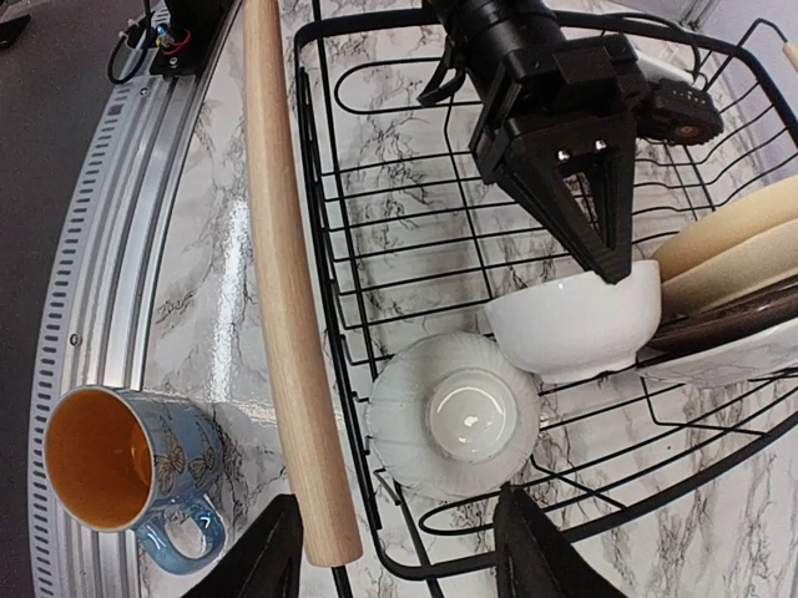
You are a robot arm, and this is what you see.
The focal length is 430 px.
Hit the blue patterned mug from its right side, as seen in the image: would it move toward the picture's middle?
no
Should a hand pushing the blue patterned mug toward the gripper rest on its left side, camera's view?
yes
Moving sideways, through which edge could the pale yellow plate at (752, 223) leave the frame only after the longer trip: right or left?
left
